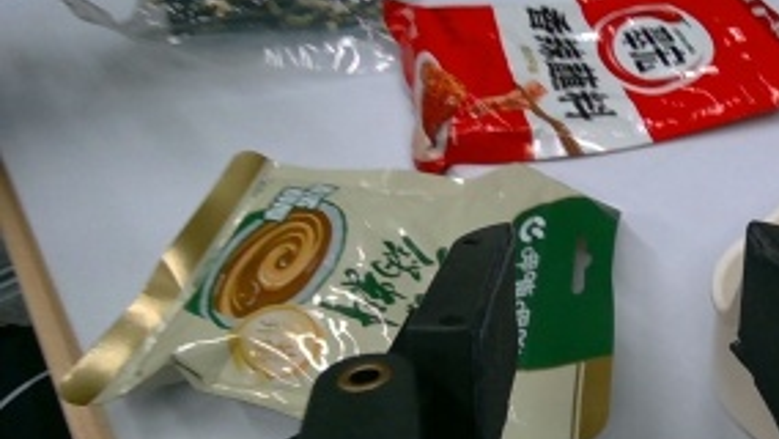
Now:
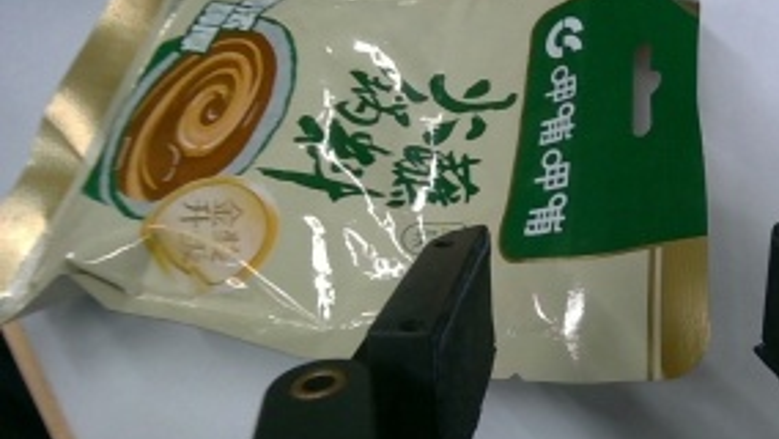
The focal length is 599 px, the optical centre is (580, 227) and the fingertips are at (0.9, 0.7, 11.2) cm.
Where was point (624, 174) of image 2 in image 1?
[564, 317]
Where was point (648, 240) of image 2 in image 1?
[577, 357]
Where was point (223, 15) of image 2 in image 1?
[296, 197]
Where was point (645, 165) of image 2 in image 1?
[577, 312]
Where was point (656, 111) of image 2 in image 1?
[587, 278]
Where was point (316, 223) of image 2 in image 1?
[351, 341]
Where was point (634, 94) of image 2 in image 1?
[575, 267]
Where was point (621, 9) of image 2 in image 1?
[570, 213]
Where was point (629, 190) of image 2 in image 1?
[567, 327]
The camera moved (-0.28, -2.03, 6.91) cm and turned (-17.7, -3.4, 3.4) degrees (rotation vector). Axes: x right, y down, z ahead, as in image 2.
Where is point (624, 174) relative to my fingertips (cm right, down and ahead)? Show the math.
Same point in image 1: (564, 317)
Lens distortion: small
Without the rotation = (564, 317) rotated by (17.7, 3.4, -3.4) degrees = (600, 130)
Shift in y = 130 - 174 = -44 px
Pixels from centre = 130 - 227 = -97 px
Depth = (focal length * move down - pixels from centre * move ahead) / shift = (599 * (-2.03) - (-97) * 6.91) / (-44) = (-1215.97 - (-670.27)) / (-44) = -545.7 / (-44) = 12.4 cm
Right of the camera = (x - centre x) * depth / focal length = (624 - 580) * 12.4 / 599 = 0.9 cm
Down from the camera = (y - centre y) * depth / focal length = (174 - 227) * 12.4 / 599 = -1.1 cm
From the fingertips = (right, down, depth) - fingertips = (0.9, -1.1, 12.4) - (0.9, 0.7, 11.2) = (0.0, -1.8, 1.2) cm
Is that point where the fingertips would close? no
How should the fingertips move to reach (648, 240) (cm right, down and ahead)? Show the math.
Same point in image 1: (577, 357)
Lens distortion: small
Without the rotation = (577, 357) rotated by (17.7, 3.4, -3.4) degrees = (615, 169)
Shift in y = 169 - 240 = -71 px
Pixels from centre = 169 - 227 = -58 px
Depth = (focal length * move down - pixels from centre * move ahead) / shift = (599 * (-2.03) - (-58) * 6.91) / (-71) = (-1215.97 - (-400.78)) / (-71) = -815.19 / (-71) = 11.5 cm
Right of the camera = (x - centre x) * depth / focal length = (648 - 580) * 11.5 / 599 = 1.3 cm
Down from the camera = (y - centre y) * depth / focal length = (240 - 227) * 11.5 / 599 = 0.2 cm
From the fingertips = (right, down, depth) - fingertips = (1.3, 0.2, 11.5) - (0.9, 0.7, 11.2) = (0.4, -0.5, 0.3) cm
Is that point where the fingertips would close? yes
